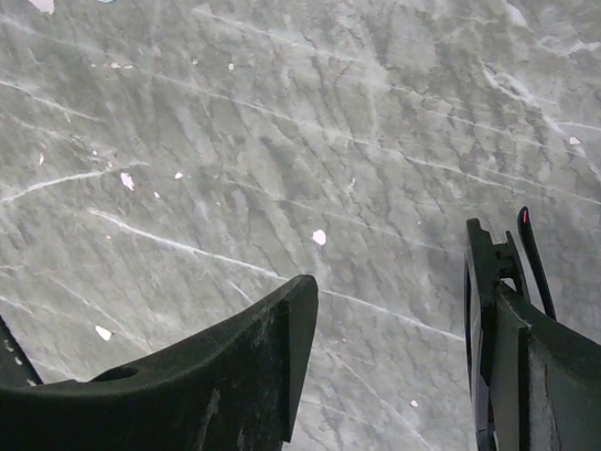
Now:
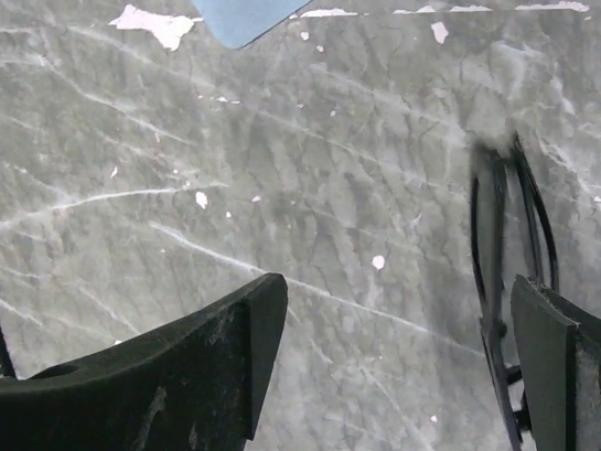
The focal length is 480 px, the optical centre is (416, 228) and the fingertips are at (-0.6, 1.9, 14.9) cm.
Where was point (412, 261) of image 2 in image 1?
[356, 234]
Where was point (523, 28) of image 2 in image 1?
out of view
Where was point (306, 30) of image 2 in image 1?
out of view
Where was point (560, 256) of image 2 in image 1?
[533, 218]
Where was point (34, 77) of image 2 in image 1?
out of view
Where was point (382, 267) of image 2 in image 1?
[324, 242]
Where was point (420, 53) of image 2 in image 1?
out of view
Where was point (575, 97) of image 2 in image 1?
[524, 1]
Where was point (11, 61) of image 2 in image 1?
out of view
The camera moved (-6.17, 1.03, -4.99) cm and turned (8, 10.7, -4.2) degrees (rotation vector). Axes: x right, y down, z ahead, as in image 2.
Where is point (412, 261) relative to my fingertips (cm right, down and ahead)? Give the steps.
Match in image 1: (356, 234)
Lens distortion: small
Corrected for the turn = (356, 234) rotated by (-8, -10.7, 4.2) degrees = (258, 295)
Shift in x = 258 - 412 = -154 px
Pixels from centre = 258 - 416 = -158 px
Depth = (focal length * move right - pixels from centre * move ahead) / shift = (480 * (-6.17) - (-158) * (-4.99)) / (-154) = (-2961.6 - 788.42) / (-154) = -3750.02 / (-154) = 24.4 cm
Right of the camera = (x - centre x) * depth / focal length = (412 - 416) * 24.4 / 480 = -0.2 cm
Down from the camera = (y - centre y) * depth / focal length = (261 - 228) * 24.4 / 480 = 1.7 cm
From the fingertips = (right, down, depth) - fingertips = (-0.2, 1.7, 24.4) - (-0.6, 1.9, 14.9) = (0.4, -0.2, 9.5) cm
If I closed now, would that point be between the fingertips? no
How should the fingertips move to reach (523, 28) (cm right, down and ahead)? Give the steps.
Match in image 1: out of view, so can't triangulate
Depth by eye: about 20.7 cm
Right of the camera = (x - centre x) * depth / focal length = (523 - 416) * 20.7 / 480 = 4.6 cm
Down from the camera = (y - centre y) * depth / focal length = (28 - 228) * 20.7 / 480 = -8.6 cm
From the fingertips = (right, down, depth) - fingertips = (4.6, -8.6, 20.7) - (-0.6, 1.9, 14.9) = (5.2, -10.5, 5.8) cm
If I closed now, would that point be between the fingertips? no
